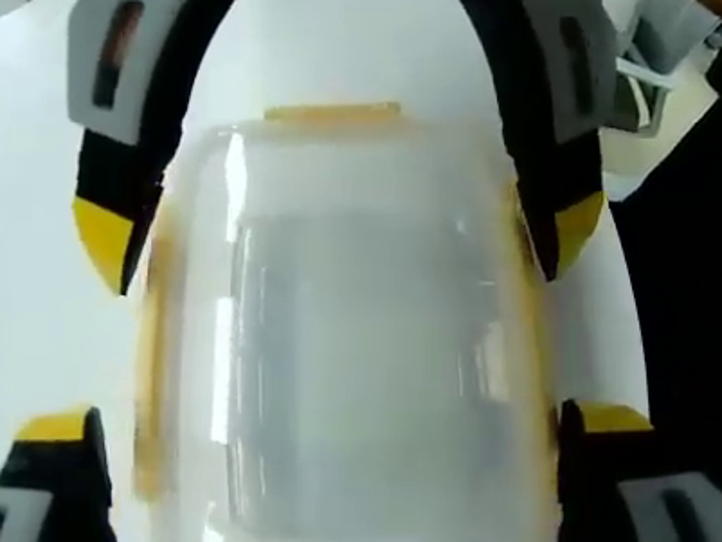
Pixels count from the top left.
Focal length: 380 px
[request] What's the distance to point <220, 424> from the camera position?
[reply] 18.0 cm
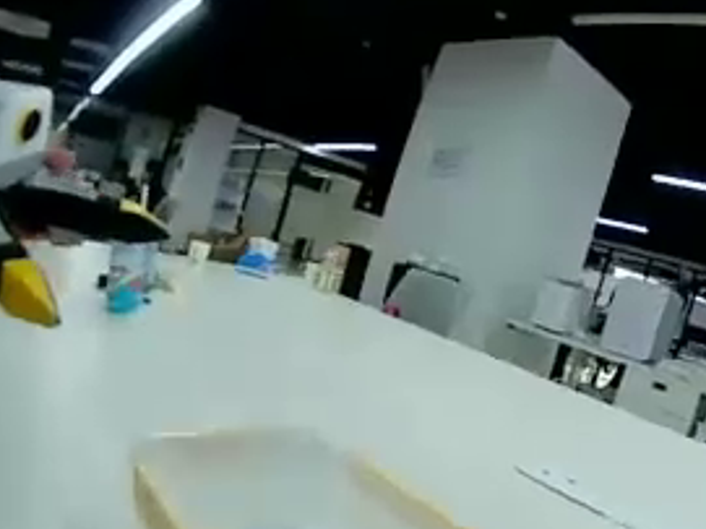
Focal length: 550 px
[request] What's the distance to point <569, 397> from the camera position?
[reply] 107.1 cm
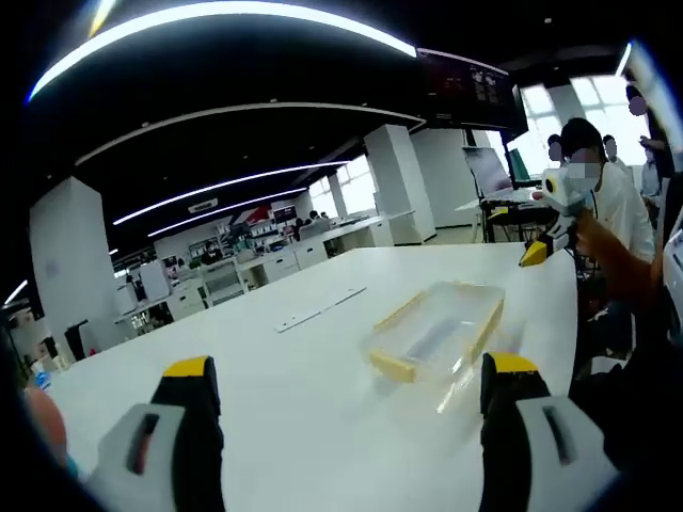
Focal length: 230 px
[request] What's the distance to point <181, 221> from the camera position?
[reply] 499.5 cm
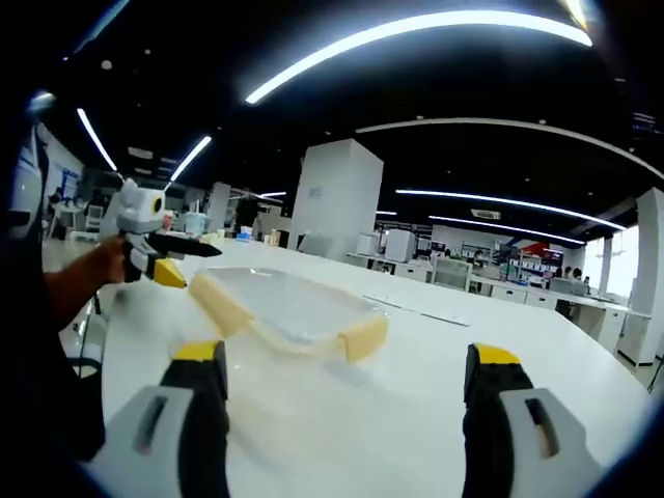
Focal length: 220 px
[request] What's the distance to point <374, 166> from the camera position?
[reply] 380.1 cm
